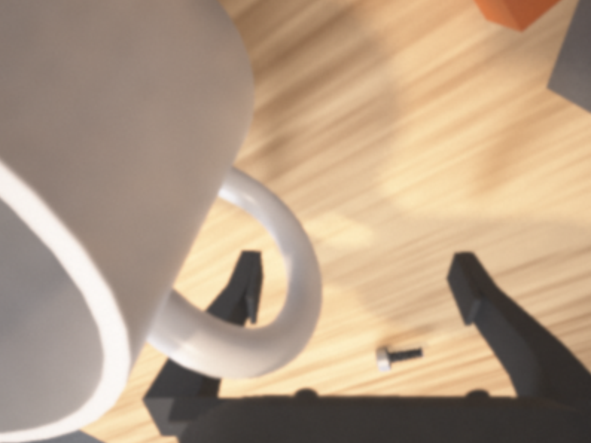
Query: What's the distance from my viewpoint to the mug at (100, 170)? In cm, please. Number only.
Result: 4.2
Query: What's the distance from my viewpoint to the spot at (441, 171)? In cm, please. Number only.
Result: 12.7
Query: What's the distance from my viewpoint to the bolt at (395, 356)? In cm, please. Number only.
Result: 17.9
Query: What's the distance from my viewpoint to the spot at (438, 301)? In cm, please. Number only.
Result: 16.4
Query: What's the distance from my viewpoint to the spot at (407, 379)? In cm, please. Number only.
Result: 20.1
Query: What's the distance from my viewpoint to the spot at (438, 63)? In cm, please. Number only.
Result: 10.7
